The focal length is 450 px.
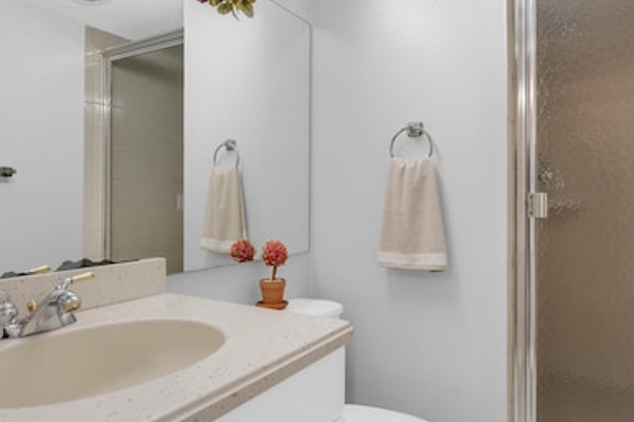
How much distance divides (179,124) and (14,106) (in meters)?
0.44

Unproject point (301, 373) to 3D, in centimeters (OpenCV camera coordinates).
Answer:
(-3, 26, 75)

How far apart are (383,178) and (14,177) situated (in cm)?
118

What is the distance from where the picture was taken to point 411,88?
5.39 ft

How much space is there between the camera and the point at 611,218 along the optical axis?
1.48 meters

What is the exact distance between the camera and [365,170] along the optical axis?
176 cm

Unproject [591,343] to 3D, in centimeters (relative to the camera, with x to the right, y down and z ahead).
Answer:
(90, 43, 151)

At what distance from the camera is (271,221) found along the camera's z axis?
1661 mm

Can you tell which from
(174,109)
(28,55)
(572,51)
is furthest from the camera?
(572,51)

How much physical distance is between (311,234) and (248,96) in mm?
627

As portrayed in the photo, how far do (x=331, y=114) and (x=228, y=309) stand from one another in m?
1.06

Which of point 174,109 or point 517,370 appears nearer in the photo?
point 174,109

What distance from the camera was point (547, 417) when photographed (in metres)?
1.57

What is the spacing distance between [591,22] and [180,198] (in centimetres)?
144

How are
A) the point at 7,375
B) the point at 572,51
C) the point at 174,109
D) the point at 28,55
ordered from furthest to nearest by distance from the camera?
the point at 572,51 → the point at 174,109 → the point at 28,55 → the point at 7,375

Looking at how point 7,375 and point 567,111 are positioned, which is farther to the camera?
point 567,111

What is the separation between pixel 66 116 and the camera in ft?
3.29

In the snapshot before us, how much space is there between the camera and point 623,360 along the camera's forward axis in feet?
4.82

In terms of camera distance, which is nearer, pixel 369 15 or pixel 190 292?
pixel 190 292

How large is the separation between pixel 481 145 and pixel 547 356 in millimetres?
759

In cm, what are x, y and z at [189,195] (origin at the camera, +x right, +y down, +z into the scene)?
(-37, -5, 133)

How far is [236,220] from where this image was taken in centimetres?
152

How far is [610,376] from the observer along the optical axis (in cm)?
149
